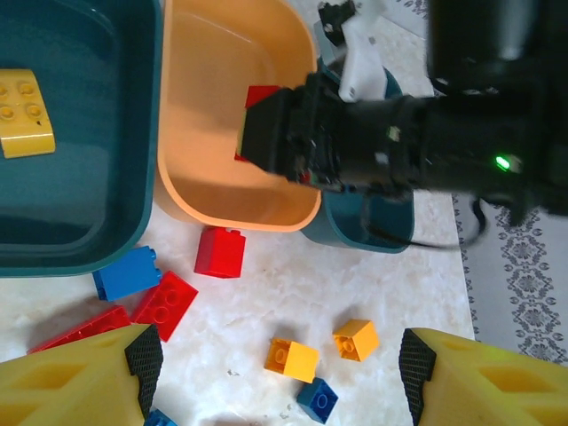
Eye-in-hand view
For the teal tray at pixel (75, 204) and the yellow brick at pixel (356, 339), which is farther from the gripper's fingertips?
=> the yellow brick
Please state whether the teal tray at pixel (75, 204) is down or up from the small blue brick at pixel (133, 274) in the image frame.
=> up
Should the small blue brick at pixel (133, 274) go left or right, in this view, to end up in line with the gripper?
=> right
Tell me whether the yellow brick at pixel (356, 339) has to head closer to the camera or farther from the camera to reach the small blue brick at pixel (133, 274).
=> closer
